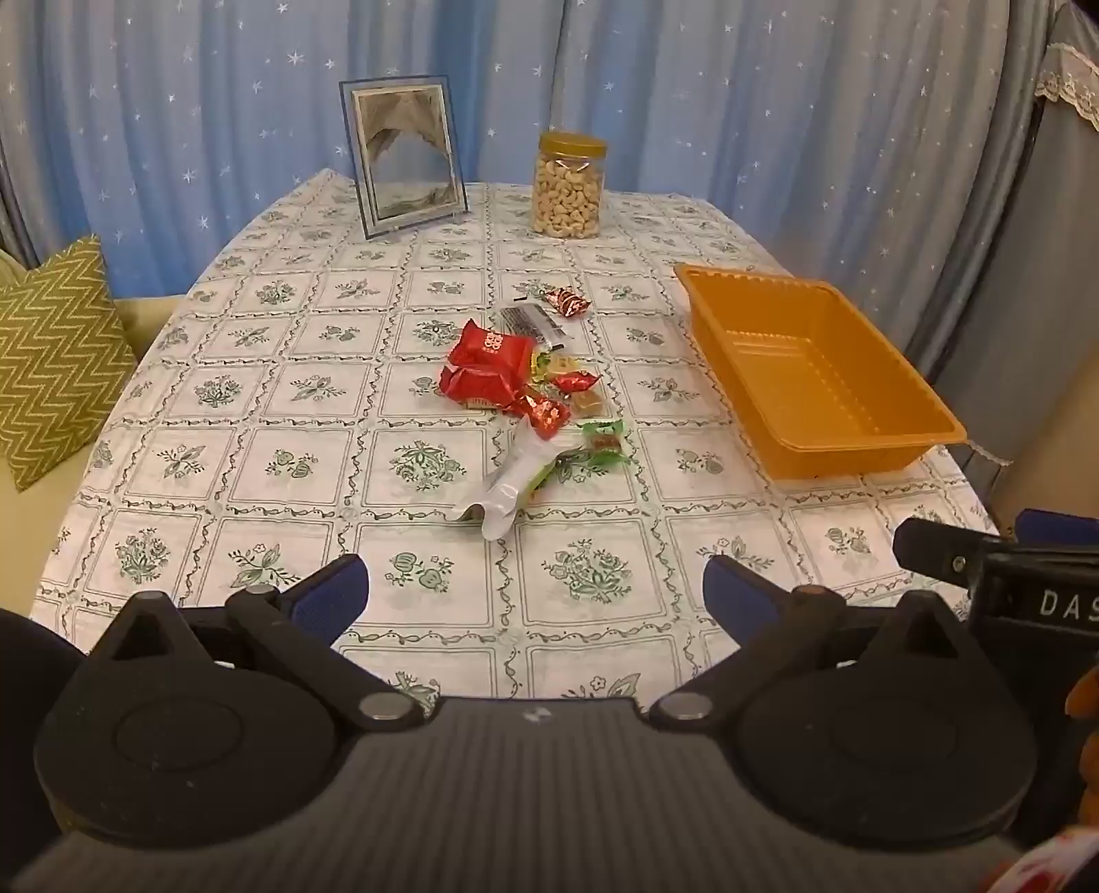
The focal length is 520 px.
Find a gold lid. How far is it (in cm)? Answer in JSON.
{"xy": [555, 141], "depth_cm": 60.0}
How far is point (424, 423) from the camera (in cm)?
38.4
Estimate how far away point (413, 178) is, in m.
0.620
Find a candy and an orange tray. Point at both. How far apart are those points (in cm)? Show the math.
Candy: at (479, 345), depth ≈ 42.1 cm
Orange tray: at (825, 398), depth ≈ 45.4 cm
Offset across the image ≈ 33.9 cm
Depth offset = 45.4 - 42.1 = 3.3 cm
Distance = √(offset across the image² + depth offset²) = √(33.9² + 3.3²) = 34.1 cm
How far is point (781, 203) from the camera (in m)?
1.000
